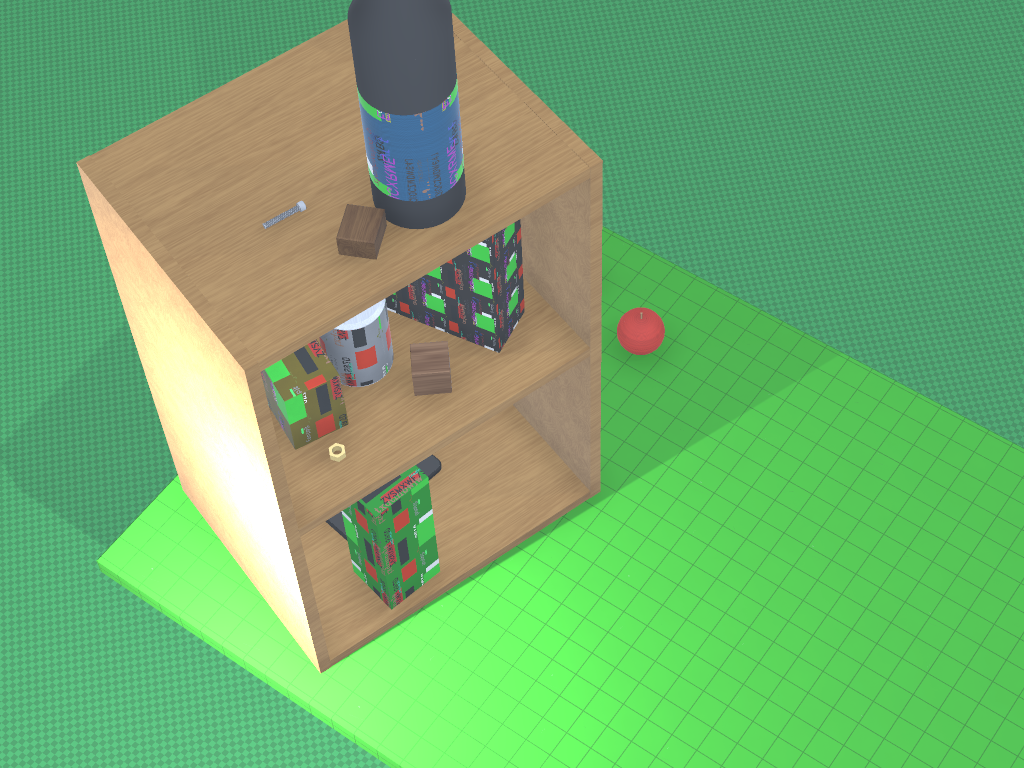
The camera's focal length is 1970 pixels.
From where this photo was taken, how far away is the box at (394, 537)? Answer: 215 cm.
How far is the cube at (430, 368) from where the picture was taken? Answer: 204 cm.
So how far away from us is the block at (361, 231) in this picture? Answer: 179 cm.
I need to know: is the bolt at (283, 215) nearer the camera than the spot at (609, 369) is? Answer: Yes.
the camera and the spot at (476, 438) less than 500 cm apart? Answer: Yes.
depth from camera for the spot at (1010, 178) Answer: 354 cm.
